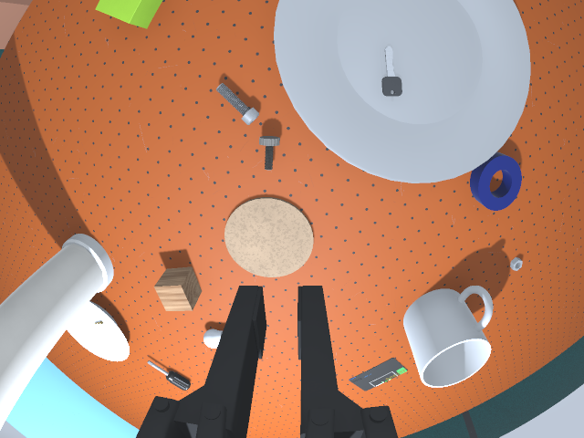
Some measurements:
1. The bolt located at 269,149 nearer to the lens than the coaster located at 268,237?
(A) Yes
(B) No
(A)
2. What depth does the camera see the mug located at 444,329 at?
(A) 27.7cm
(B) 17.5cm
(C) 7.0cm
(D) 11.1cm
(A)
3. Say the depth of the block located at 178,289.
(A) 54.5cm
(B) 30.7cm
(B)
4. Can you tell if the plate located at 435,67 is more than 50cm away from the camera?
(A) Yes
(B) No
(B)
